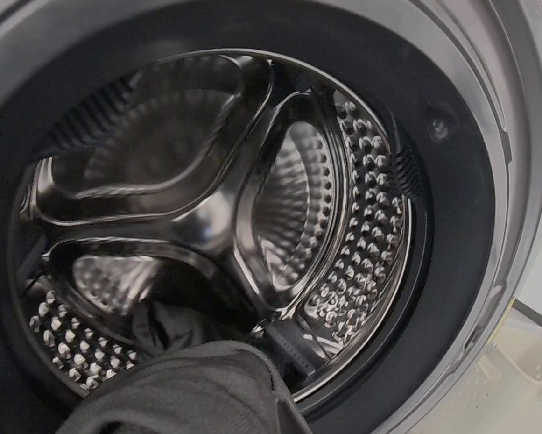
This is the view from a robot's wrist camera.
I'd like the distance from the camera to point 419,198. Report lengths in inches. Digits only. 6.4
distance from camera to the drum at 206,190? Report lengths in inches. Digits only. 13.0
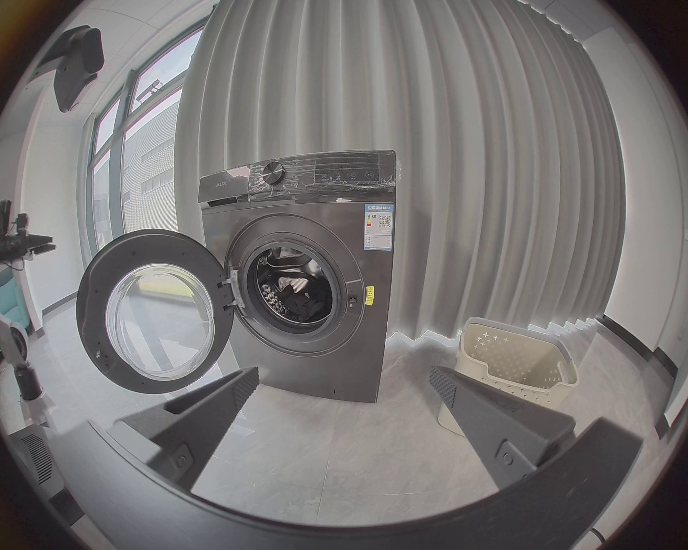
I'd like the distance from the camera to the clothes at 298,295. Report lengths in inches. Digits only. 29.3
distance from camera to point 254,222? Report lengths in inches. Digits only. 18.6
